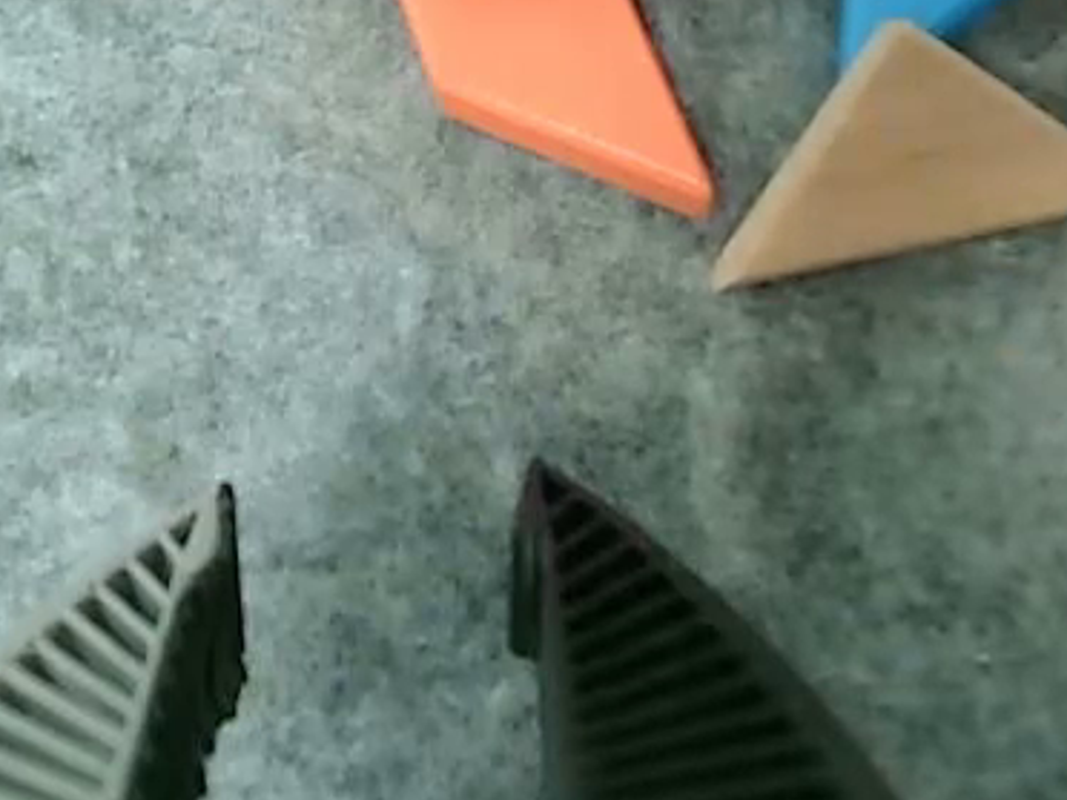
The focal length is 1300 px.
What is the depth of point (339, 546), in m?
0.139
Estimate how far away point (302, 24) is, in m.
0.151
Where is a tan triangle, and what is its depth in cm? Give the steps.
Position in the image: (922, 153)
Opposite edges: (885, 27), (930, 243)
Size in pixels = √((930 - 885)² + (243 - 27)²) = 221 px
Actual size ≈ 2.3 cm
Distance from the camera = focal length × actual size / size in pixels = 1300 × 2.3 / 221 = 13.5 cm
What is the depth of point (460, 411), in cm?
14.1
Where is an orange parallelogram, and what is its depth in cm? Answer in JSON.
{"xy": [537, 55], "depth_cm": 14.3}
